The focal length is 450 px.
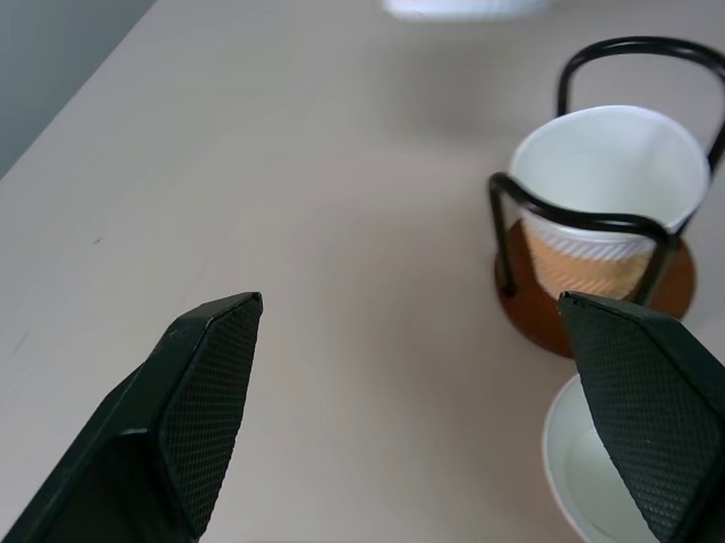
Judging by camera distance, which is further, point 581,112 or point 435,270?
point 435,270

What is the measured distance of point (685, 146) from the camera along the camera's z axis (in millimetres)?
184

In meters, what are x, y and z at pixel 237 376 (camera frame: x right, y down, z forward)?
(-0.025, 0.020, 0.087)

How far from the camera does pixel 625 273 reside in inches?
7.98

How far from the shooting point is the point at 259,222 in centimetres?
37.5

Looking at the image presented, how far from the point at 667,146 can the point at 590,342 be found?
5.83 inches

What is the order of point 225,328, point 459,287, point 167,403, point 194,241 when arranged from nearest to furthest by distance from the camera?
point 167,403
point 225,328
point 459,287
point 194,241

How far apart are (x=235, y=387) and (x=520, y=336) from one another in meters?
0.21

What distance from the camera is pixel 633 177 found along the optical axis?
0.20 metres

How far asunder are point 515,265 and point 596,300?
189 mm

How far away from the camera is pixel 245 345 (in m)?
0.09

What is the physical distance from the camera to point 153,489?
0.199 feet

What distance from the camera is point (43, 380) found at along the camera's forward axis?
1.218 feet

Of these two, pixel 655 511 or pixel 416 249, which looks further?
pixel 416 249

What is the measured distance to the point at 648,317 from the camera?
0.252 ft

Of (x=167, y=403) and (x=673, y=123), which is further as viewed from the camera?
(x=673, y=123)

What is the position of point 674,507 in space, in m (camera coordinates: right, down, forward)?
(0.046, 0.035, 0.065)

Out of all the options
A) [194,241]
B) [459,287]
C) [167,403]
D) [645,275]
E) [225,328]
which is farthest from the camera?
[194,241]

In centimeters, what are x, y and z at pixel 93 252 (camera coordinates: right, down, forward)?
(-26.1, -2.0, 42.9)

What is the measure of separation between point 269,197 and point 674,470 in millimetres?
356

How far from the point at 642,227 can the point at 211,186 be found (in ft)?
1.18

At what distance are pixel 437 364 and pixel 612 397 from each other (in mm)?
189

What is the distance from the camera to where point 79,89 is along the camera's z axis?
23.60 inches
